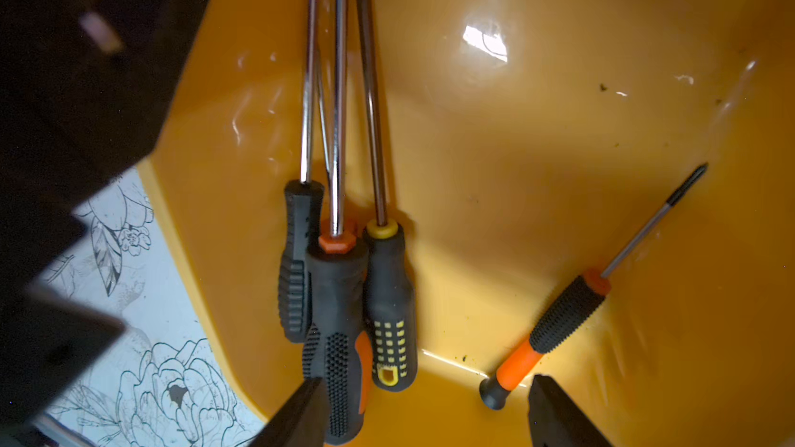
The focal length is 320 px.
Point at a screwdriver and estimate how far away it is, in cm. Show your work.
Pixel: (579, 300)
Opposite edges: (483, 400), (707, 166)
Apparent span = √((707 - 483)² + (400 - 166)²) = 324 px
Physical span ≈ 14.3 cm
Distance = focal length · physical span / apparent span = 320 · 14.3 / 324 = 14.1 cm
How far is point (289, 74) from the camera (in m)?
0.111
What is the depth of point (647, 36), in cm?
9.7
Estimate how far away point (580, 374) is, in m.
0.152
